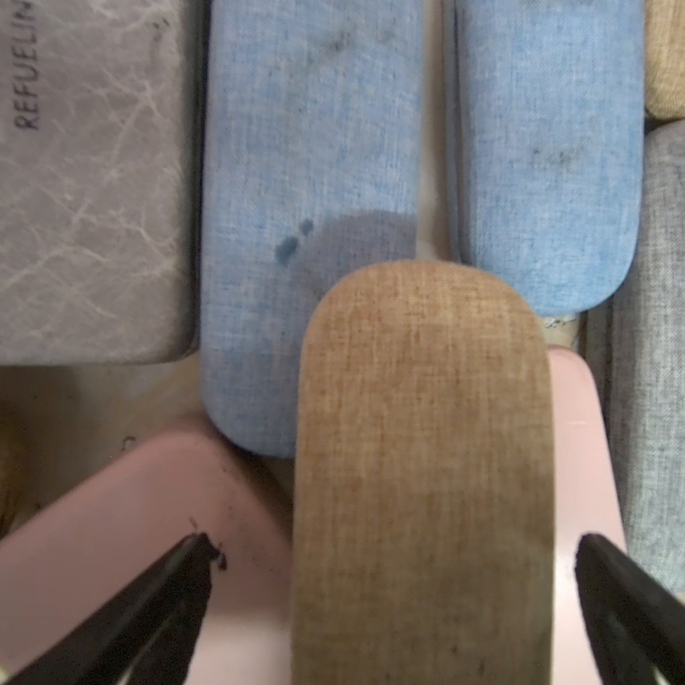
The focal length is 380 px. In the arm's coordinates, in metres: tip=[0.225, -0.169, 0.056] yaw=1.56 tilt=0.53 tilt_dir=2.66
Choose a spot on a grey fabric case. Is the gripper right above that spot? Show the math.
Grey fabric case: at (683, 310)
Going straight down, the gripper lands at: (388, 556)
Gap right in the picture: about 0.104 m
Gap up in the picture: about 0.058 m
Picture right, in the arm's axes = (cos(yaw), sin(yaw)) = (cos(1.56), sin(1.56)) = (0.011, 1.000)
Picture up, in the arm's axes = (-sin(yaw), cos(yaw)) = (-1.000, 0.011)
Move = gap right * picture right + gap up * picture up = 0.104 * (0.011, 1.000) + 0.058 * (-1.000, 0.011) = (-0.057, 0.105) m
Goal = tip + move = (0.225, -0.169) + (-0.057, 0.105) = (0.168, -0.064) m
Length of the move = sqrt((-0.057)^2 + 0.105^2) = 0.119 m
Lined up (within 0.02 m)? 0.119 >= 0.02, so no
